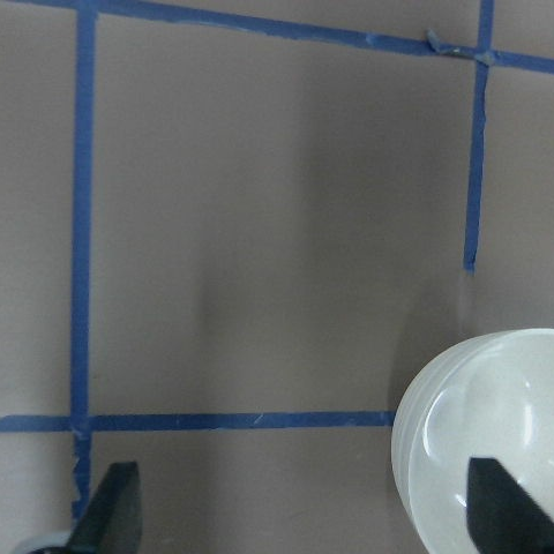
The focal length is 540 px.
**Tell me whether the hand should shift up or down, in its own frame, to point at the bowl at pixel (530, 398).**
It's down in the gripper's frame.

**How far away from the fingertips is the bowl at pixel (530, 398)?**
Around 26.2 centimeters, I'd say.

